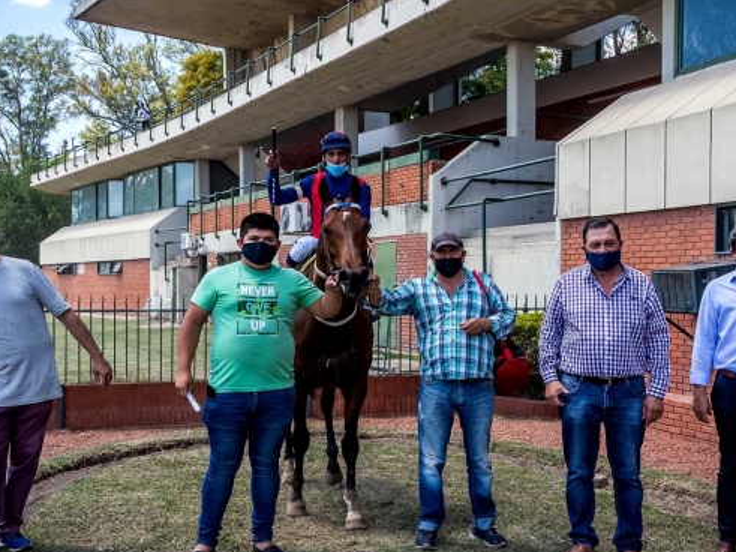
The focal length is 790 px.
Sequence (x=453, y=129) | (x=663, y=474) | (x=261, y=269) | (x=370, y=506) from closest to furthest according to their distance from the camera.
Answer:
(x=261, y=269) → (x=370, y=506) → (x=663, y=474) → (x=453, y=129)

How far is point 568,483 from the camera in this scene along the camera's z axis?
4.89 m

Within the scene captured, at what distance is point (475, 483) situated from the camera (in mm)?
5134

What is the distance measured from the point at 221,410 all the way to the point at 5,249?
5007 centimetres

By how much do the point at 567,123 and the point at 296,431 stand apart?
1766cm

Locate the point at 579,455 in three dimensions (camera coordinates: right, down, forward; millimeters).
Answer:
(1268, 1077, 4778)

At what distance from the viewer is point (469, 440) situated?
200 inches

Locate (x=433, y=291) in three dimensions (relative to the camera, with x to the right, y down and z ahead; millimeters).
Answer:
(422, 102, 5109)

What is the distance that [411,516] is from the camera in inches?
231

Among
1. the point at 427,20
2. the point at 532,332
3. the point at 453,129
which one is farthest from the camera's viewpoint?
the point at 453,129

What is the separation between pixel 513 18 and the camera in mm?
16988

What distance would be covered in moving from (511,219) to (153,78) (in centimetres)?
4187

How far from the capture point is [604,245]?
4.66m

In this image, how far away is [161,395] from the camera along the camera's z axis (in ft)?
32.9

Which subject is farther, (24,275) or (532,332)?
(532,332)

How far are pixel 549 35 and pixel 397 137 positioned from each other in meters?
8.98

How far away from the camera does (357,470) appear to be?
7503 mm

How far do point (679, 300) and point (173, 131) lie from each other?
27186 mm

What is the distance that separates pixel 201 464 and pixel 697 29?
9.67m

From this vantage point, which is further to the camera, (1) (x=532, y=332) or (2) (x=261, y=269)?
(1) (x=532, y=332)

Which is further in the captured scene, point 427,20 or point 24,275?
point 427,20

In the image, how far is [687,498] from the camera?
6.67m

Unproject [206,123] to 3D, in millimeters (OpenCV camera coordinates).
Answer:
(-6068, -5692, 29719)
